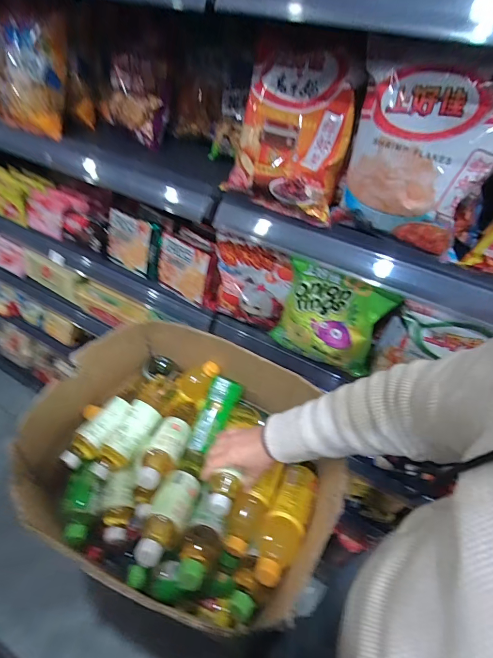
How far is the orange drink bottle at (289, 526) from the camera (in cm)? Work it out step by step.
Opposite edges: (307, 467), (262, 585)
Actual size ≈ 20.4 cm
Apparent size = √((307 - 262)² + (585 - 467)²) = 126 px
Focal length ≈ 350 px
Distance = focal length × actual size / apparent size = 350 × 20.4 / 126 = 56.7 cm
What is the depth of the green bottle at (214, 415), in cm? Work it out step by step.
Opposite edges: (231, 380), (195, 453)
Actual size ≈ 16.6 cm
Apparent size = √((231 - 195)² + (453 - 380)²) = 81 px
Distance = focal length × actual size / apparent size = 350 × 16.6 / 81 = 71.7 cm
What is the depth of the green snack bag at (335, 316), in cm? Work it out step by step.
Opposite edges: (291, 260), (400, 303)
Actual size ≈ 18.5 cm
Apparent size = √((400 - 291)² + (303 - 260)²) = 117 px
Distance = focal length × actual size / apparent size = 350 × 18.5 / 117 = 55.3 cm
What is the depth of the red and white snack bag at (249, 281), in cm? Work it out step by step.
Opposite edges: (254, 243), (254, 326)
Actual size ≈ 14.8 cm
Apparent size = 326 - 243 = 83 px
Distance = focal length × actual size / apparent size = 350 × 14.8 / 83 = 62.4 cm
